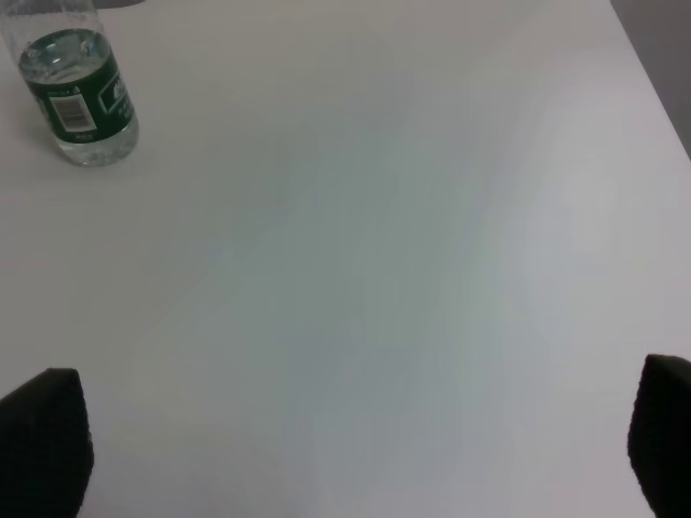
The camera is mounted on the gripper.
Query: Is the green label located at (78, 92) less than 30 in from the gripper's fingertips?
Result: Yes
